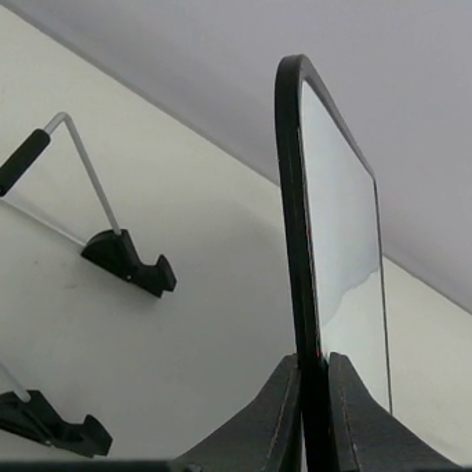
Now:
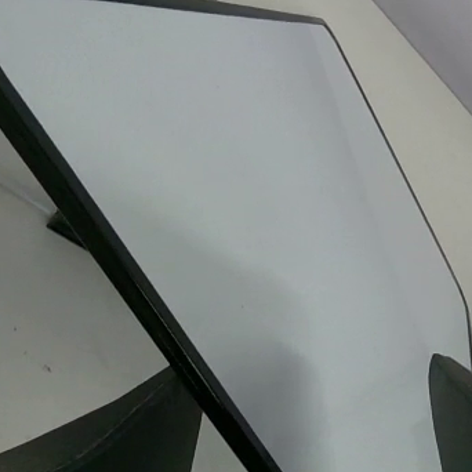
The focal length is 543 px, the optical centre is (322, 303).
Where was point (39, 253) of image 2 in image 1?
out of view
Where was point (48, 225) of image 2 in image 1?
out of view
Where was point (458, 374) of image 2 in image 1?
on the gripper
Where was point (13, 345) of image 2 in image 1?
out of view
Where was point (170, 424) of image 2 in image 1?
on the gripper
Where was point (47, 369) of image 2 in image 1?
out of view
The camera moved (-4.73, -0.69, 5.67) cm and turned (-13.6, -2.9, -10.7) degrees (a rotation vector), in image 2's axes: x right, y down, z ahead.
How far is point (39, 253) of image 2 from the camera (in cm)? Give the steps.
Same point in image 1: out of view, so can't triangulate
Depth by eye ≈ 27.0 cm
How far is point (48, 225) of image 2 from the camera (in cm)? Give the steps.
Same point in image 1: out of view, so can't triangulate
Depth by eye ≈ 27.3 cm
